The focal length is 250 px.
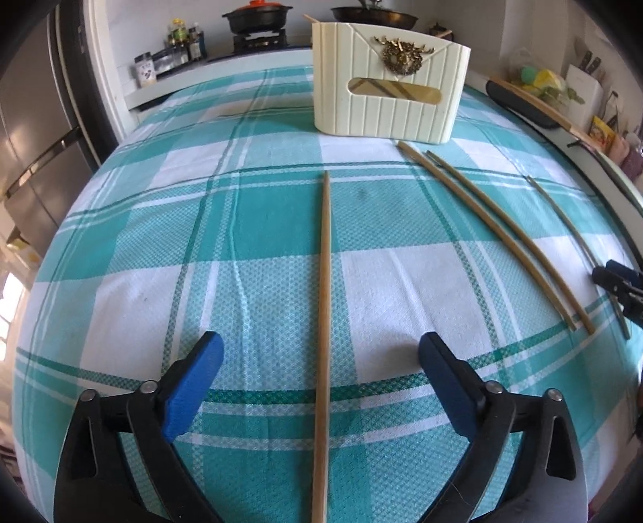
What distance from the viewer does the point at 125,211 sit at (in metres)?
0.18

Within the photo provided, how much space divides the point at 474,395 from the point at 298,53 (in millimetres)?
722

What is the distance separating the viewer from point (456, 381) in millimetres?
71

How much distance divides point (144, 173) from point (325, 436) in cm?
29.4

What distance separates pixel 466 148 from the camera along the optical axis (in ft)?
0.78

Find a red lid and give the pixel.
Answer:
(257,4)

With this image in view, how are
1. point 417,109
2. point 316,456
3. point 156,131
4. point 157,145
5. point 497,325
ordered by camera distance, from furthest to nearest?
point 156,131 > point 157,145 > point 417,109 > point 497,325 > point 316,456

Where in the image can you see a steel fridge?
(36, 133)

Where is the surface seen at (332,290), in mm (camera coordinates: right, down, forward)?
(7, 13, 131)

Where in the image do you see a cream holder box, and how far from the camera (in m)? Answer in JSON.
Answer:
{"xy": [390, 84], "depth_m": 0.185}

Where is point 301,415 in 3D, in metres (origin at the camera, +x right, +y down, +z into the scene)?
(-0.008, 0.065, 0.094)

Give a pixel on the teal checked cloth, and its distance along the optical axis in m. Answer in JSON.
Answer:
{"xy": [160, 241], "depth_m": 0.154}

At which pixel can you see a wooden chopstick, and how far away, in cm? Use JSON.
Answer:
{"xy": [326, 281], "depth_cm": 13.3}

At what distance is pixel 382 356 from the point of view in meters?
0.11

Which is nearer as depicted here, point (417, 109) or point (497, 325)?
point (497, 325)

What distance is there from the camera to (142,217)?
171 mm

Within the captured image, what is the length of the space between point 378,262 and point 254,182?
0.12 m

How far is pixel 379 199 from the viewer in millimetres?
175

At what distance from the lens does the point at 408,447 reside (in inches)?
3.26

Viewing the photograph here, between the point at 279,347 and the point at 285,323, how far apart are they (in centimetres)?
1.3

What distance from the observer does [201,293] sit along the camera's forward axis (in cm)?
13.0

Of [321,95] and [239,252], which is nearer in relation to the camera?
[239,252]
